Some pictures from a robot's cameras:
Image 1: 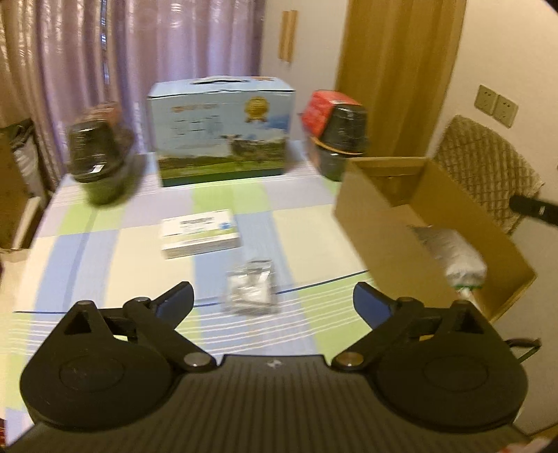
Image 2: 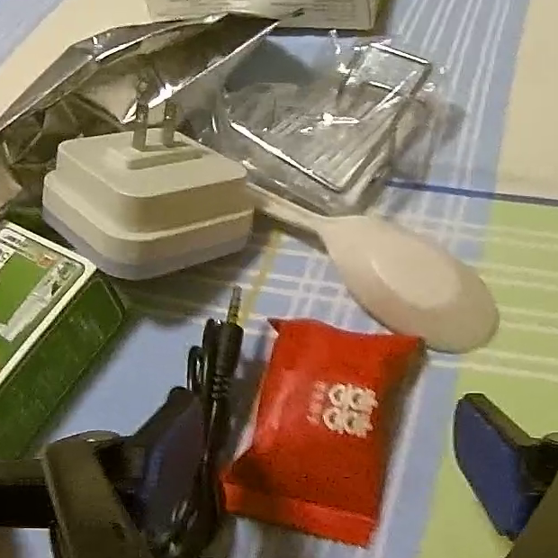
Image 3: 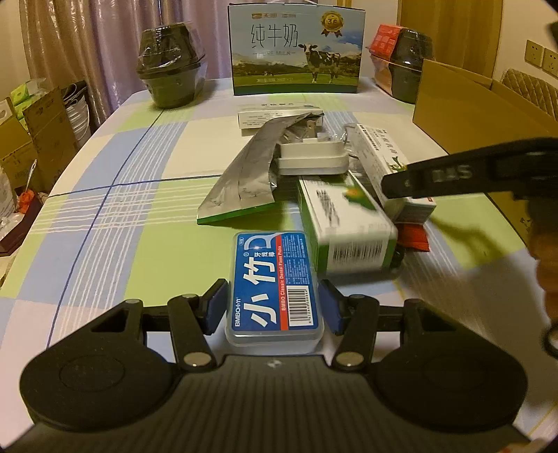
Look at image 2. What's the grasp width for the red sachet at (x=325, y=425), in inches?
1.5 inches
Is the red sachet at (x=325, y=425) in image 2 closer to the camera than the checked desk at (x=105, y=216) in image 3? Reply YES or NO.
YES
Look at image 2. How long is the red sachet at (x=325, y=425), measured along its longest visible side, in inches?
2.4 inches
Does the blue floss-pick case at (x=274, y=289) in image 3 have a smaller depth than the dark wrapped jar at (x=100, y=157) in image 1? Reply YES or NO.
YES
